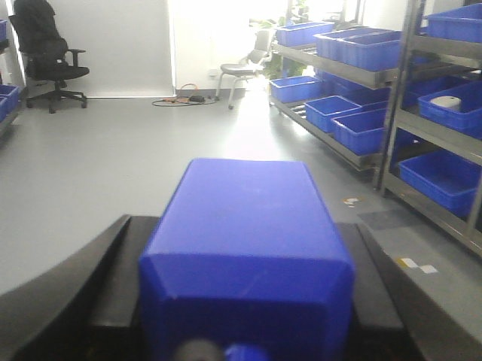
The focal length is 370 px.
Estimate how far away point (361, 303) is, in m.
0.076
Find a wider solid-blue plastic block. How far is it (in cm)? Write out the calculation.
Position in the image: (245, 262)
Edge pixels: (140, 259), (350, 259)
Size in the image = 350 − 140 = 210 px
Physical size ≈ 4.1 cm
Depth = focal length × physical size ÷ size in the image = 370 × 4.1 ÷ 210 = 7.2 cm
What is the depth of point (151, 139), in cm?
323.5
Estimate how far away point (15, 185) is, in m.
2.397
